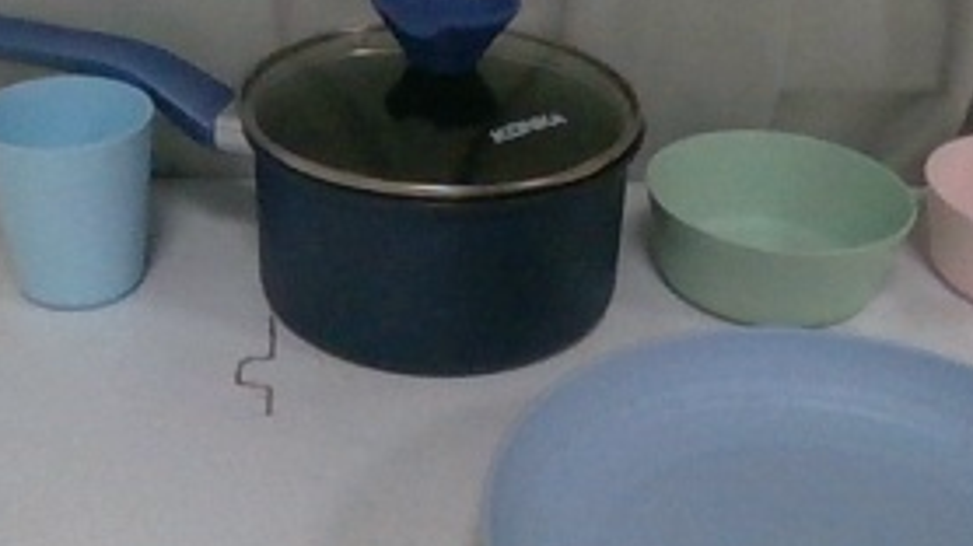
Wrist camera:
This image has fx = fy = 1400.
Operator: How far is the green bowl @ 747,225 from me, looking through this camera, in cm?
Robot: 67.3
